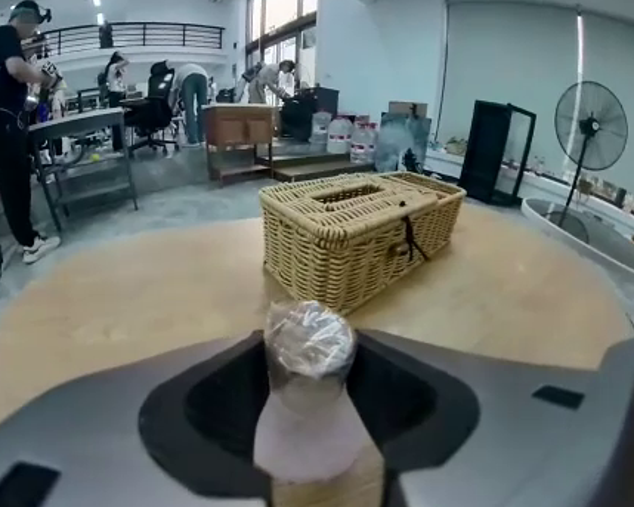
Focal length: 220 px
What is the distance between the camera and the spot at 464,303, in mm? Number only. 261
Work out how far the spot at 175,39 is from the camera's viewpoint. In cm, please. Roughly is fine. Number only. 457
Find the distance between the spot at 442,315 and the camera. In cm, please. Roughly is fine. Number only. 25
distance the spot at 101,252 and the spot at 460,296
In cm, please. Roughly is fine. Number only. 55
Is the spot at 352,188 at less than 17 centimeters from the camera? No
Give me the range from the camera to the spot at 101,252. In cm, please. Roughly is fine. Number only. 28
